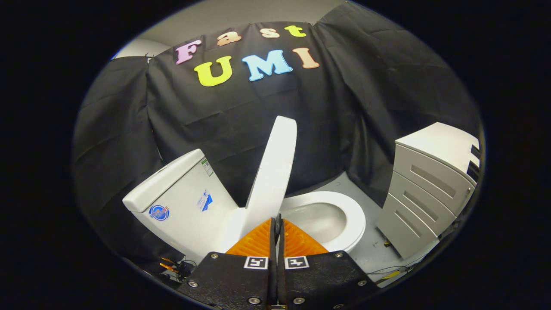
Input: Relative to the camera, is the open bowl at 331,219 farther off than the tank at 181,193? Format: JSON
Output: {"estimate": true}
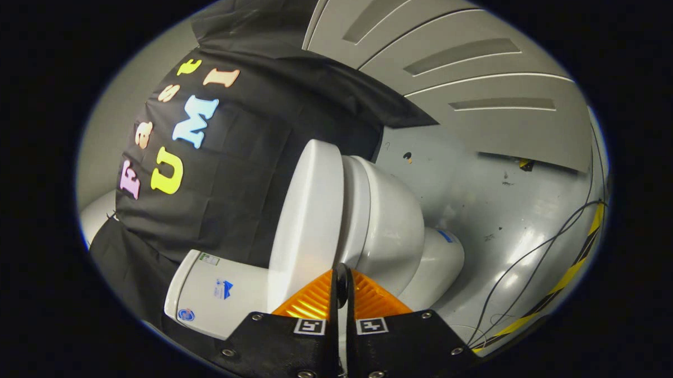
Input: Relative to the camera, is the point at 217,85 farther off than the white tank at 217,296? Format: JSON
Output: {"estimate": true}
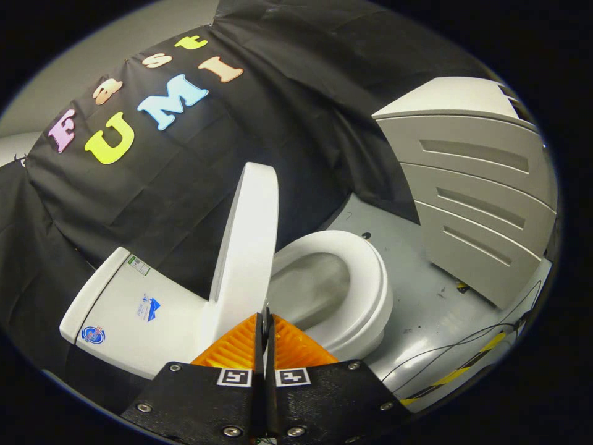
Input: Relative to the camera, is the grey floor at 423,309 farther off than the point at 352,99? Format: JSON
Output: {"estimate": false}
